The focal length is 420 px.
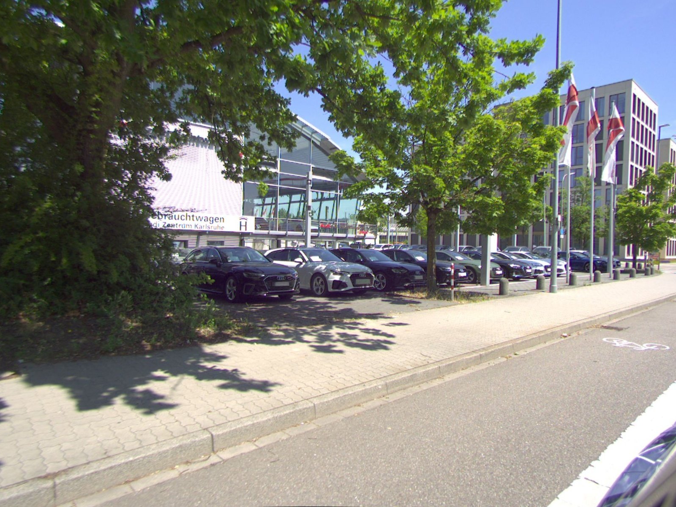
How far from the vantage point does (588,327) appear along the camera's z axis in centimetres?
869

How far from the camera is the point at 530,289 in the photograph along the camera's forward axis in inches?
546

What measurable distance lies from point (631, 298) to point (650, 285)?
5.63 meters

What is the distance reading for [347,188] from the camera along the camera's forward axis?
12850 millimetres

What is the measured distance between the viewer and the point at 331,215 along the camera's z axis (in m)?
37.4

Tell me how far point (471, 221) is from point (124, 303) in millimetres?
10537

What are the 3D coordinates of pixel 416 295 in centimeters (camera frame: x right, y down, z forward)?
(213, 109, 1159)

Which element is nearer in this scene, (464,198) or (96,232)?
(96,232)

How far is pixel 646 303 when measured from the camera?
40.3 feet

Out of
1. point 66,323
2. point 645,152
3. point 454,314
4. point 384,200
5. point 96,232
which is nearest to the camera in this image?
point 66,323

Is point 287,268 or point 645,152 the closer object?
point 287,268

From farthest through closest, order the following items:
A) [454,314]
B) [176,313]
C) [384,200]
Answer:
[384,200], [454,314], [176,313]

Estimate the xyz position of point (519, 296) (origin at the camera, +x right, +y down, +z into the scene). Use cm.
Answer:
(494, 114, 1184)

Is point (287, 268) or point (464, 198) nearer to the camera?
point (287, 268)

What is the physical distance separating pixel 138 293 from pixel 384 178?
714cm

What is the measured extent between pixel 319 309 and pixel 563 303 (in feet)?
20.7

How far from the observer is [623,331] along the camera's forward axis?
825cm

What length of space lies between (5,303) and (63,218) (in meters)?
1.27

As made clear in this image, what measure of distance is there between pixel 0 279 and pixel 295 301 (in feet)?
19.8

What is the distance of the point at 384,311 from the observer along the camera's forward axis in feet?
28.6

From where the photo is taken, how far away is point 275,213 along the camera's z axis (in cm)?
3013

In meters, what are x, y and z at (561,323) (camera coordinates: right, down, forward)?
(4.17, 1.27, 8.14)

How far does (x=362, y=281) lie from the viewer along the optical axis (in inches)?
463
